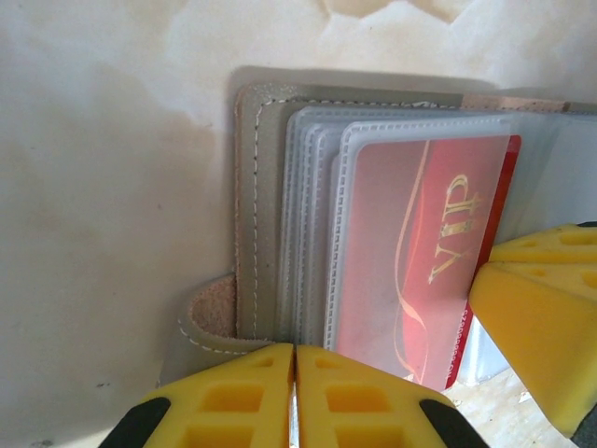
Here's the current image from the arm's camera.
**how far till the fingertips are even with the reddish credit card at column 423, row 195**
0.011 m

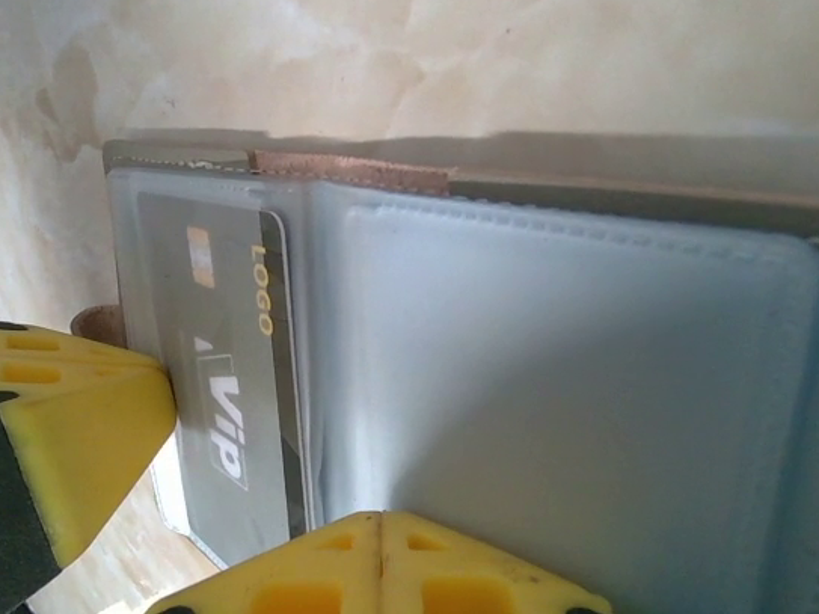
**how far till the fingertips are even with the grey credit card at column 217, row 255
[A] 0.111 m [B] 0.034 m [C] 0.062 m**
B

